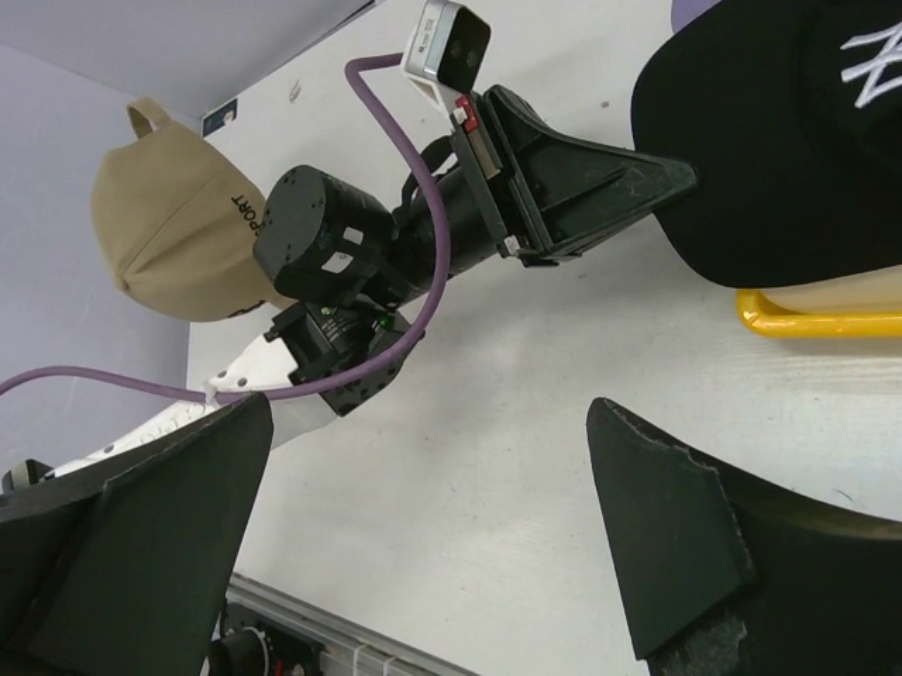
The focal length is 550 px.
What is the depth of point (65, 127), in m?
0.801
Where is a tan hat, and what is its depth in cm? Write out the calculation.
Pixel: (176, 214)
Edges: (148, 99), (207, 319)
Apparent span = √((207 - 148)² + (319 - 99)²) = 228 px
Actual span ≈ 20.4 cm
Depth = focal length · actual span / apparent span = 550 · 20.4 / 228 = 49.2 cm
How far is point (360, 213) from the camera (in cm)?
30.4
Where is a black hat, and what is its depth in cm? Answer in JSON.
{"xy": [775, 95], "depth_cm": 25.2}
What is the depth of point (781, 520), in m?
0.068
